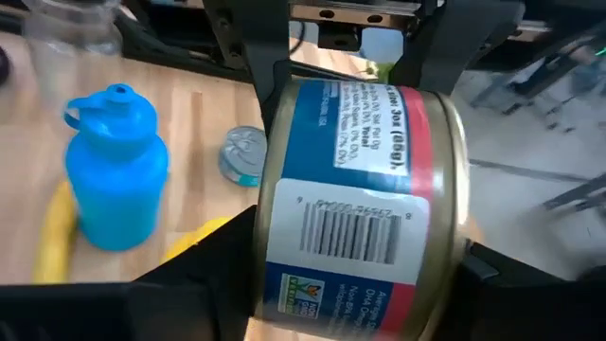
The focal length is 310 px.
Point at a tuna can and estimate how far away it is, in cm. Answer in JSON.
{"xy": [365, 197], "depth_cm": 6.7}
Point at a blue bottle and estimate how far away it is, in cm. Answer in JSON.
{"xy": [116, 157], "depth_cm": 21.4}
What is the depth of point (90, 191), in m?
0.227
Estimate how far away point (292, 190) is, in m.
0.069
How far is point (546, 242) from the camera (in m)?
2.267
